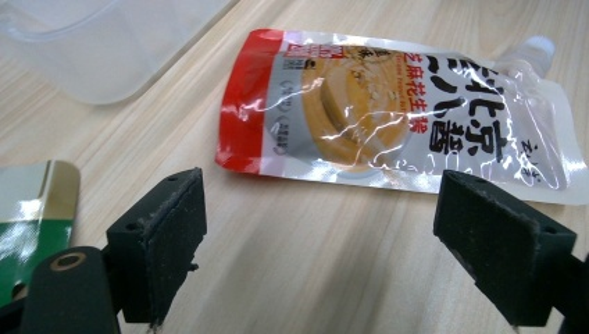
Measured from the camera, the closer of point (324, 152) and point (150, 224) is point (150, 224).
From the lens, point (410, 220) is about 13.0 cm away.
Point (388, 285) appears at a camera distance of 11.8 cm.
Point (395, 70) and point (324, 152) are 5.5 cm apart.
